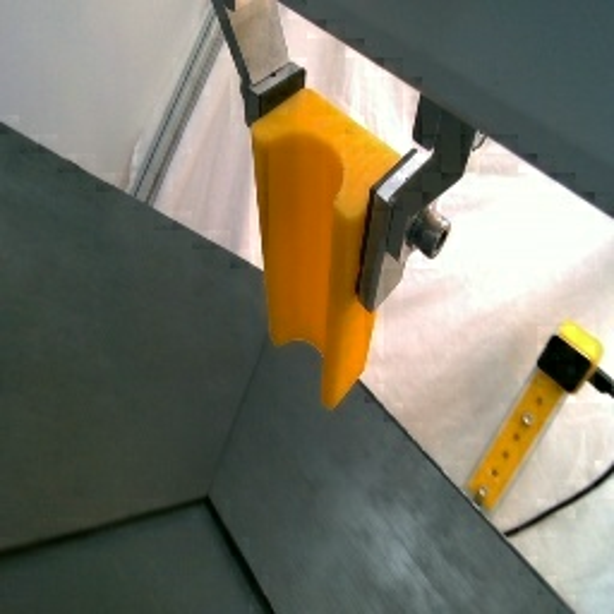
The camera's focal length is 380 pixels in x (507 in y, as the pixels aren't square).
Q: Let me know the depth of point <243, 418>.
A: Close to 42.6 cm.
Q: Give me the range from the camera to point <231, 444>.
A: I'd estimate 40.7 cm.
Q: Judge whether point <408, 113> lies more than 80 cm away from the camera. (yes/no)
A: No
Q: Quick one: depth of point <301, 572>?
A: About 34.2 cm.
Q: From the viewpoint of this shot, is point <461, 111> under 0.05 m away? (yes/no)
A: No
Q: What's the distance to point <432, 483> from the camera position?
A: 39.5 cm from the camera.
